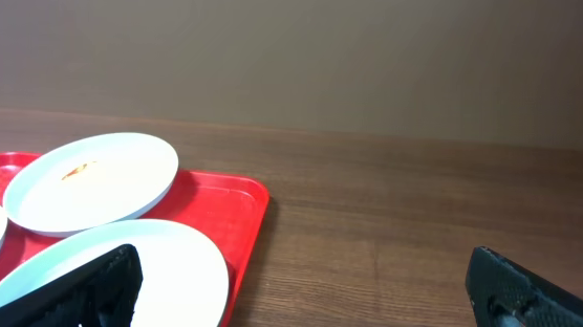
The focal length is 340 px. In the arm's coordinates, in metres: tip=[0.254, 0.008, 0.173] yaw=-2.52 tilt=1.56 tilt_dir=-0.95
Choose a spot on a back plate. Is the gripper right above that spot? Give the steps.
Back plate: at (93, 182)
Where the gripper would land: below the picture
Offset right in the picture ≈ -0.253 m
Offset up in the picture ≈ 0.281 m
Picture right, in the arm's axes = (cos(yaw), sin(yaw)) = (cos(-2.52), sin(-2.52)) = (-0.813, -0.582)
Picture up, in the arm's axes = (-sin(yaw), cos(yaw)) = (0.582, -0.813)
Move = offset right * picture right + offset up * picture up = -0.253 * (-0.813, -0.582) + 0.281 * (0.582, -0.813) = (0.369, -0.081) m
Target = tip + move = (0.254, 0.008) + (0.369, -0.081) = (0.623, -0.073) m
Distance to move = sqrt(0.369^2 + (-0.081)^2) = 0.378 m
Lined up (within 0.02 m)? 0.378 >= 0.02, so no
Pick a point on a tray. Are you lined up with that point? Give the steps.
Tray: at (239, 213)
Where the gripper would land: below the picture
Offset right in the picture ≈ -0.066 m
Offset up in the picture ≈ 0.246 m
Picture right, in the arm's axes = (cos(yaw), sin(yaw)) = (cos(-2.52), sin(-2.52)) = (-0.813, -0.582)
Picture up, in the arm's axes = (-sin(yaw), cos(yaw)) = (0.582, -0.813)
Move = offset right * picture right + offset up * picture up = -0.066 * (-0.813, -0.582) + 0.246 * (0.582, -0.813) = (0.197, -0.162) m
Target = tip + move = (0.254, 0.008) + (0.197, -0.162) = (0.451, -0.154) m
Distance to move = sqrt(0.197^2 + (-0.162)^2) = 0.255 m
Lined up (within 0.02 m)? 0.255 >= 0.02, so no
